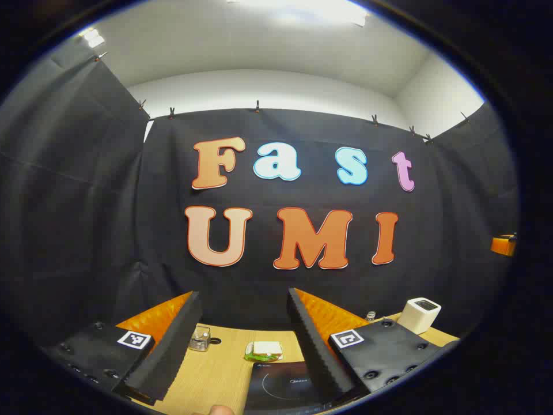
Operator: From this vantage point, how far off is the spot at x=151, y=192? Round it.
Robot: approx. 73 centimetres
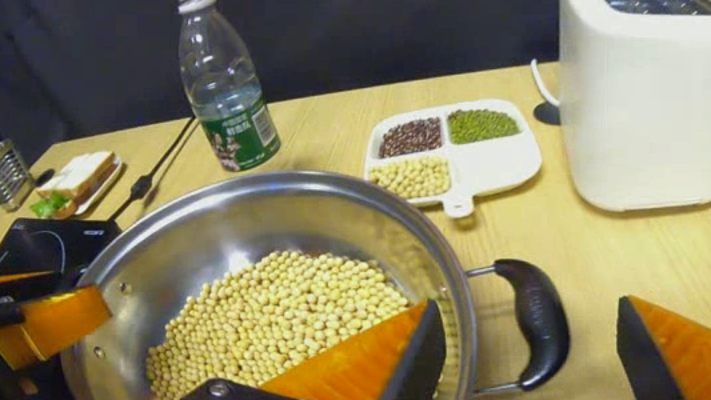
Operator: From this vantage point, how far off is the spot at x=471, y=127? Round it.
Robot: approx. 38 centimetres
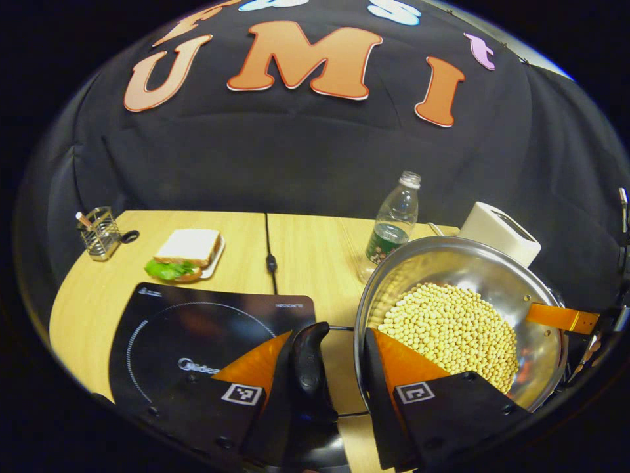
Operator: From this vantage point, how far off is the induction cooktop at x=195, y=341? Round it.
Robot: approx. 16 centimetres
